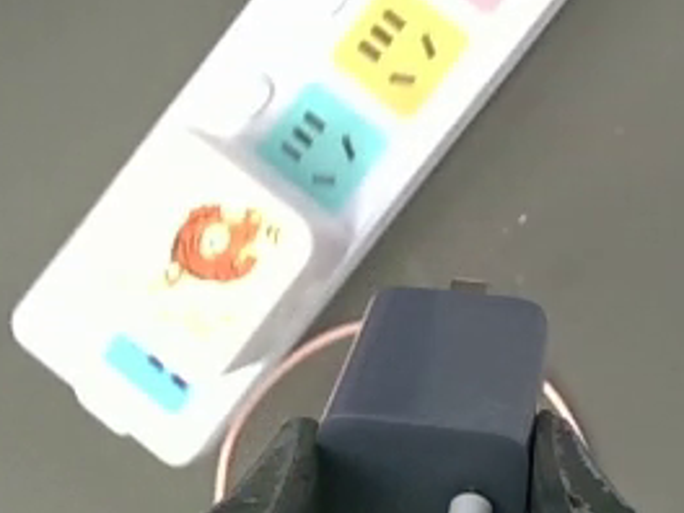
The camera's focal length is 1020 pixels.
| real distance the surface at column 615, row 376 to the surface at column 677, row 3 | 13.1 centimeters. |
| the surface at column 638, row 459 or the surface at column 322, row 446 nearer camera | The surface at column 322, row 446. |
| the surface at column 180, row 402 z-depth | 34.6 centimeters. |
